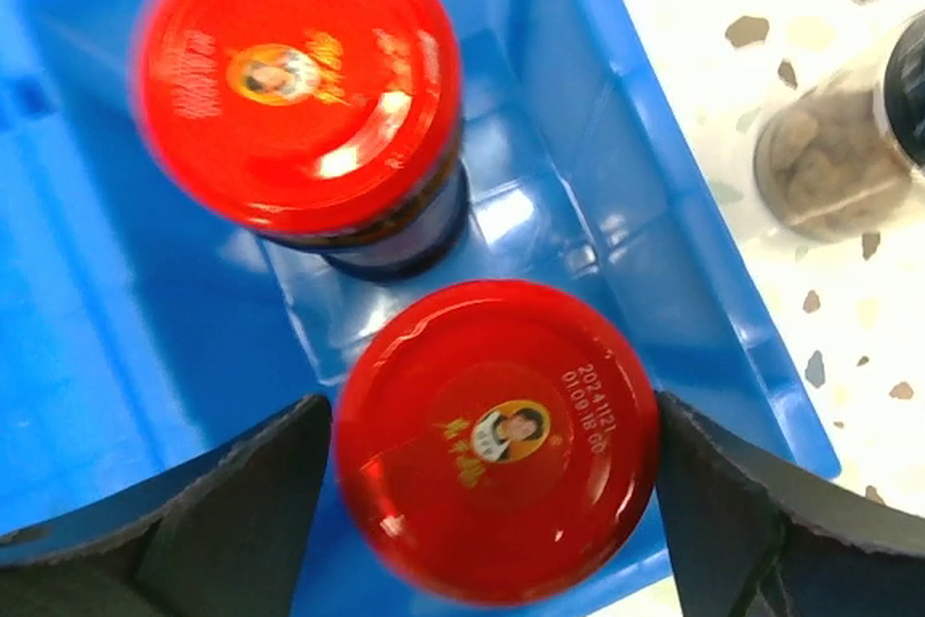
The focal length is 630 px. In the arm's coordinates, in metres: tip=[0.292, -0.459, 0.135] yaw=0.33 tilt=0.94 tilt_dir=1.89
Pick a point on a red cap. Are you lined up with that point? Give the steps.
Red cap: pixel (497, 433)
Spot straight below the gripper: (488, 406)
Gap right in the image ≈ 0.002 m
Gap up in the image ≈ -0.004 m
Image right, in the arm's axes = (cos(yaw), sin(yaw)) = (cos(0.33), sin(0.33)) = (0.946, 0.324)
Image up, in the arm's axes = (-sin(yaw), cos(yaw)) = (-0.324, 0.946)
Move = gap right × image right + gap up × image up = 0.002 × (0.946, 0.324) + (-0.004) × (-0.324, 0.946) = (0.003, -0.003) m
Target = tip + move = (0.292, -0.459) + (0.003, -0.003) = (0.295, -0.462) m
Distance to move = √(0.003² + (-0.003)²) = 0.004 m
Lined up (within 0.02 m)? 0.004 < 0.02, so yes
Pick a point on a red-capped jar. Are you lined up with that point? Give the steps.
Red-capped jar: pixel (297, 66)
Spot straight below the gripper: (488, 406)
Gap right in the image ≈ -0.039 m
Gap up in the image ≈ 0.069 m
Image right, in the arm's axes = (cos(yaw), sin(yaw)) = (cos(0.33), sin(0.33)) = (0.946, 0.324)
Image up, in the arm's axes = (-sin(yaw), cos(yaw)) = (-0.324, 0.946)
Move = gap right × image right + gap up × image up = -0.039 × (0.946, 0.324) + 0.069 × (-0.324, 0.946) = (-0.059, 0.053) m
Target = tip + move = (0.292, -0.459) + (-0.059, 0.053) = (0.233, -0.406) m
Distance to move = √((-0.059)² + 0.053²) = 0.079 m
Lined up (within 0.02 m)? 0.079 ≥ 0.02, so no
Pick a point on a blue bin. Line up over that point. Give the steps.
Blue bin: pixel (157, 329)
Spot straight below the gripper: (488, 406)
Gap right in the image ≈ -0.080 m
Gap up in the image ≈ 0.018 m
Image right, in the arm's axes = (cos(yaw), sin(yaw)) = (cos(0.33), sin(0.33)) = (0.946, 0.324)
Image up, in the arm's axes = (-sin(yaw), cos(yaw)) = (-0.324, 0.946)
Move = gap right × image right + gap up × image up = -0.080 × (0.946, 0.324) + 0.018 × (-0.324, 0.946) = (-0.082, -0.009) m
Target = tip + move = (0.292, -0.459) + (-0.082, -0.009) = (0.210, -0.468) m
Distance to move = √((-0.082)² + (-0.009)²) = 0.082 m
Lined up to begin with (within 0.02 m)? 0.082 ≥ 0.02, so no
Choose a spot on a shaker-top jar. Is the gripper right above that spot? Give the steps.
Shaker-top jar: pixel (920, 120)
Spot straight below the gripper: (488, 406)
Gap right in the image ≈ 0.121 m
Gap up in the image ≈ 0.079 m
Image right, in the arm's axes = (cos(yaw), sin(yaw)) = (cos(0.33), sin(0.33)) = (0.946, 0.324)
Image up, in the arm's axes = (-sin(yaw), cos(yaw)) = (-0.324, 0.946)
Move = gap right × image right + gap up × image up = 0.121 × (0.946, 0.324) + 0.079 × (-0.324, 0.946) = (0.089, 0.114) m
Target = tip + move = (0.292, -0.459) + (0.089, 0.114) = (0.381, -0.345) m
Distance to move = √(0.089² + 0.114²) = 0.145 m
Lined up (within 0.02 m)? 0.145 ≥ 0.02, so no
